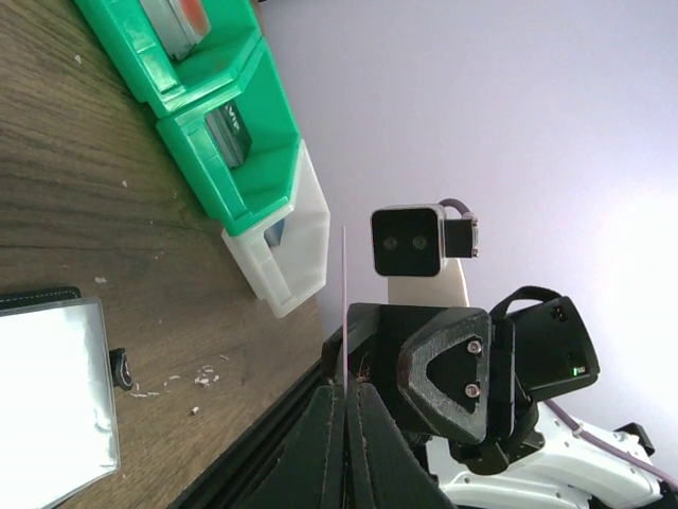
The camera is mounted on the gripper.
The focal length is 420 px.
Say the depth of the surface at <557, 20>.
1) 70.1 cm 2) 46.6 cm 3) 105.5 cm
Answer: 1)
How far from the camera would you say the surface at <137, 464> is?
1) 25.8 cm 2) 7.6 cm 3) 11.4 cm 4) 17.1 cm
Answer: 1)
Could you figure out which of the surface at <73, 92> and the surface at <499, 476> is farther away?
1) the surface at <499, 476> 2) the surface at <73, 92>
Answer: 1)
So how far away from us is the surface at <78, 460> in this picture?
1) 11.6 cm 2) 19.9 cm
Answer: 2)
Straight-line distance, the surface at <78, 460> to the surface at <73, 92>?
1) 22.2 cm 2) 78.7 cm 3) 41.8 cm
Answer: 1)
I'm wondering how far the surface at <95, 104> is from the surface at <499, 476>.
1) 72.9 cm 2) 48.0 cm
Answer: 2)
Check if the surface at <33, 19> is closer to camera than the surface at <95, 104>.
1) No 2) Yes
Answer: 2)
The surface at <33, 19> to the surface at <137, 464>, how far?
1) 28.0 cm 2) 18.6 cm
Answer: 1)
